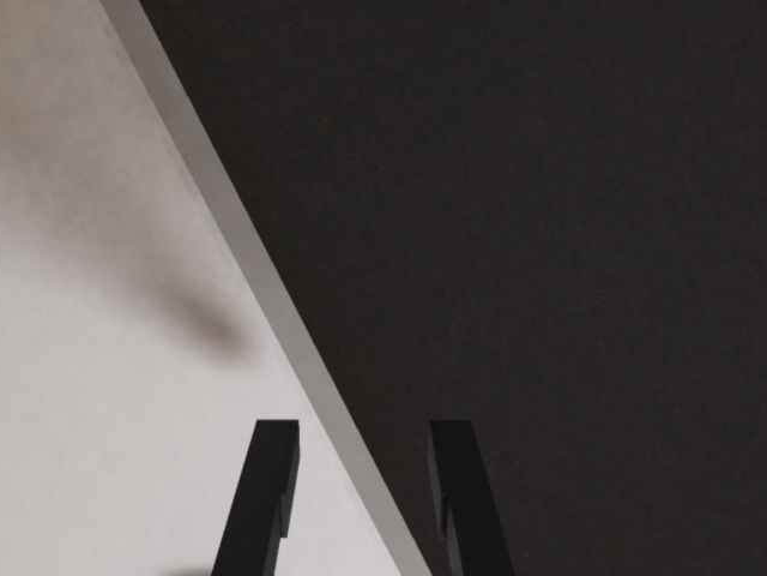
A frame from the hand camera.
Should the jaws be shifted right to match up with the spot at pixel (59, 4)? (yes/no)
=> no
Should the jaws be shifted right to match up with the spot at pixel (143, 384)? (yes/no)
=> no
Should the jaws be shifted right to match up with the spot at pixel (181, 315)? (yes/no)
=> no
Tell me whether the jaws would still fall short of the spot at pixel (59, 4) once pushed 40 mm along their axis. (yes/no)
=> no
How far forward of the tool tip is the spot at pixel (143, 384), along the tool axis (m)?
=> 0.029 m
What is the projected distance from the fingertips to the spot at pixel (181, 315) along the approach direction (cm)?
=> 2.7 cm
